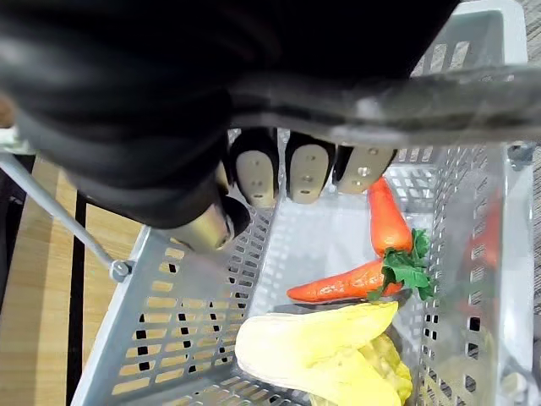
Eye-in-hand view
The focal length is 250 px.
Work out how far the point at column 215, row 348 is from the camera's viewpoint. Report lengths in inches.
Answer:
11.5in
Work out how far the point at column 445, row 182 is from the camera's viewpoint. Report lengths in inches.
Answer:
9.9in
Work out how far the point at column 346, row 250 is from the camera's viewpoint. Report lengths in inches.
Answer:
13.3in
